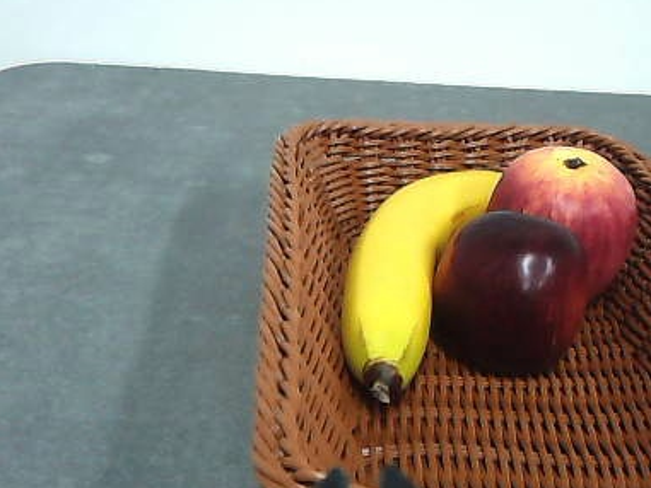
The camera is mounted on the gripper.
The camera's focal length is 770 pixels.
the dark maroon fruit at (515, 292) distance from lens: 11.9 inches.
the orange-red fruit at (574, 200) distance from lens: 13.3 inches.
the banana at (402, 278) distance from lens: 12.6 inches.
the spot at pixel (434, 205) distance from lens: 14.8 inches.
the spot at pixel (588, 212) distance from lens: 13.3 inches.
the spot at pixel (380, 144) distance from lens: 17.3 inches.
